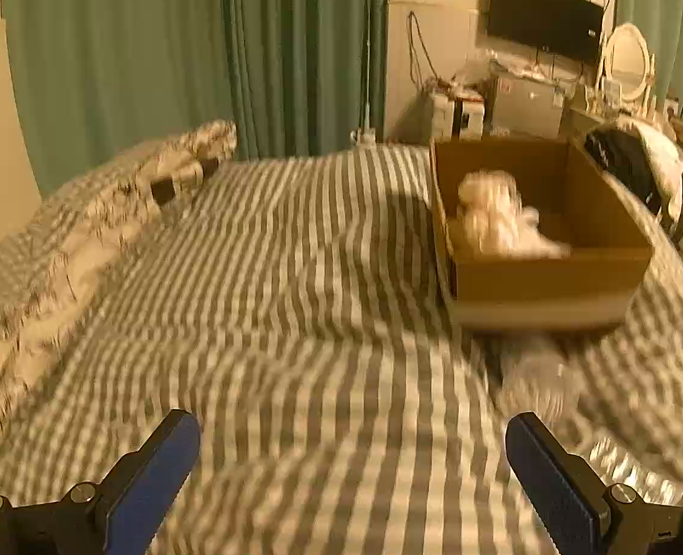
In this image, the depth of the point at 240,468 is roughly 23 cm.
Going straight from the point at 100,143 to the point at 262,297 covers 99 cm.
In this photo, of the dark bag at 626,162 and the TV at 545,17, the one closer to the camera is the dark bag.
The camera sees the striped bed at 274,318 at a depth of 39 cm.
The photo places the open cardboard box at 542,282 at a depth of 26 cm.
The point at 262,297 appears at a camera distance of 42 cm.
